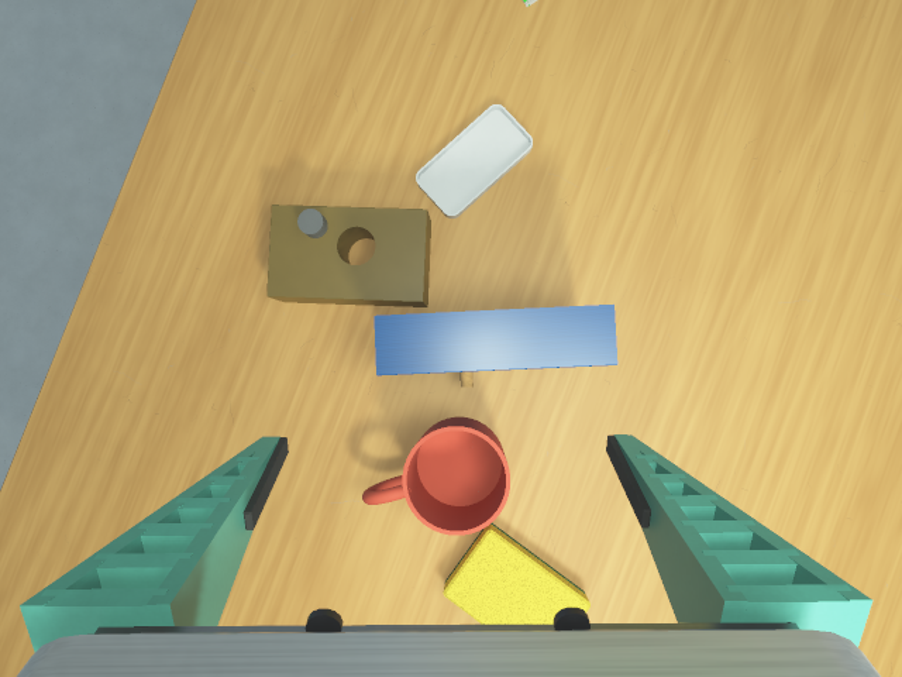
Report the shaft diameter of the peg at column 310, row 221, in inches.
About 0.8 in

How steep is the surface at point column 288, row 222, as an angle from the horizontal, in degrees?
About 0°

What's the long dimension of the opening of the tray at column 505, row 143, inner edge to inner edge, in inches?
About 3.6 in

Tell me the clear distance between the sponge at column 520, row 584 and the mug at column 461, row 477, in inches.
About 0.6 in

